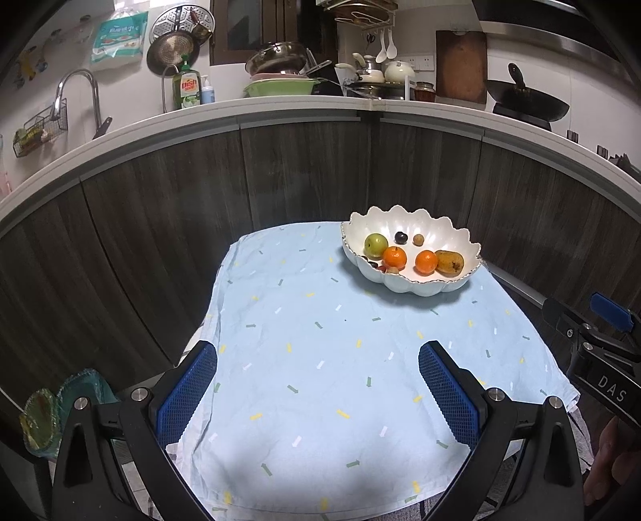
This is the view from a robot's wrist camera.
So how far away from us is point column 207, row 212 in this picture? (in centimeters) ~55.2cm.
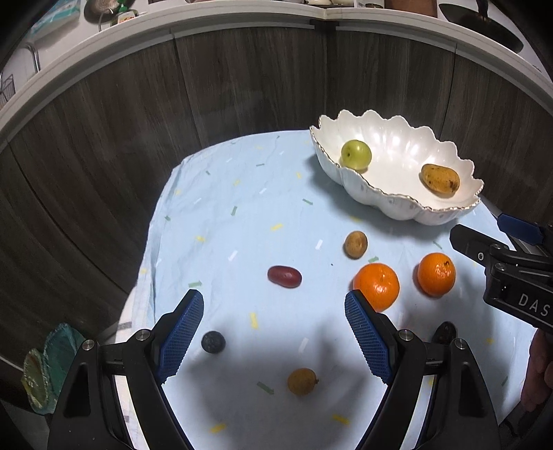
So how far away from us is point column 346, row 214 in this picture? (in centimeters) ~26.1cm.
